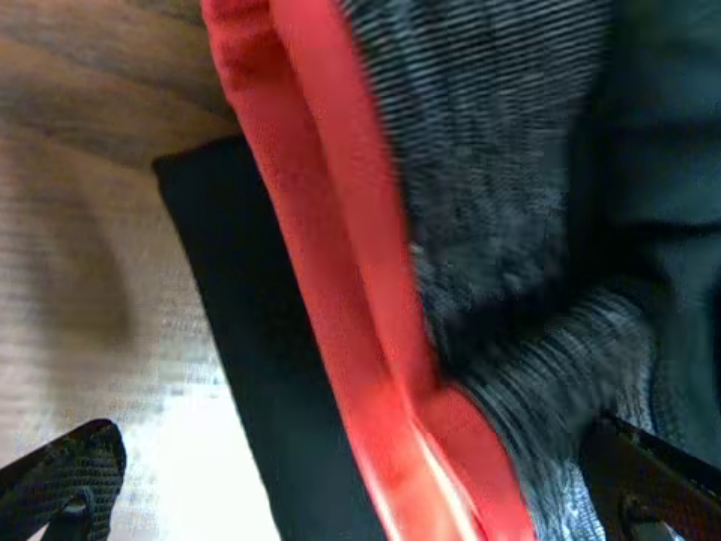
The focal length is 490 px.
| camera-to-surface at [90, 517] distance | 84 mm |
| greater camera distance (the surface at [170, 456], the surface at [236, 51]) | the surface at [170, 456] |
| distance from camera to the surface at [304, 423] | 124 mm |
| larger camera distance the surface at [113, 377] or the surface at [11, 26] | the surface at [113, 377] |
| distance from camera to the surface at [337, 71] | 89 mm |
